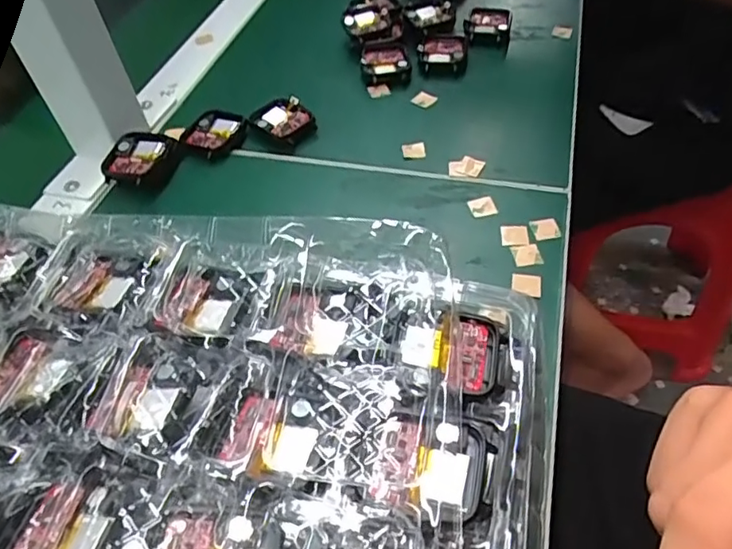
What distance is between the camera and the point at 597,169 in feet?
2.439

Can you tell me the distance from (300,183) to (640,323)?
33.11 inches

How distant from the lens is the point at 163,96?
1.487 feet

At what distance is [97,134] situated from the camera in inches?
15.24

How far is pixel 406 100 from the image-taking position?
0.432m

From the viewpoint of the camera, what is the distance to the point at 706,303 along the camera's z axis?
985 mm

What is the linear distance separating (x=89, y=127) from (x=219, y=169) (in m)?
0.090

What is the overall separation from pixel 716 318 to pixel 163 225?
1.038 metres

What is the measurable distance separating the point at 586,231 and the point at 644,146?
0.173m

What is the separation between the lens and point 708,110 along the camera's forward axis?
675 millimetres

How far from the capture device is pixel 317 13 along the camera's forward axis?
0.509 meters

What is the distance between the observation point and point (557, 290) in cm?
31.0

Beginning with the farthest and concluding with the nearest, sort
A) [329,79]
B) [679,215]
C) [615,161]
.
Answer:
[679,215], [615,161], [329,79]

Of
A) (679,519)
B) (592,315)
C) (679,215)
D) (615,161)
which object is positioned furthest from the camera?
(592,315)

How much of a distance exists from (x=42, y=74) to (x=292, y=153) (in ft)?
0.530

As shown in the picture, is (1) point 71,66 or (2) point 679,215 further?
(2) point 679,215

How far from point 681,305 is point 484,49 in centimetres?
96.6

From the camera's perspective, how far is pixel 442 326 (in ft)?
0.760

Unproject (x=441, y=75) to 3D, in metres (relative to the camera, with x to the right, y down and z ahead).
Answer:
(0.058, -0.152, 0.438)

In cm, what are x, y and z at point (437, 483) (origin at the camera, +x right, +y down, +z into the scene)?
(2.5, 7.3, 19.8)

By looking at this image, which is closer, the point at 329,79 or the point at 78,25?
the point at 78,25

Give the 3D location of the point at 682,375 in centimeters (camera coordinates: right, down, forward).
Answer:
(60.2, 19.3, 108.7)
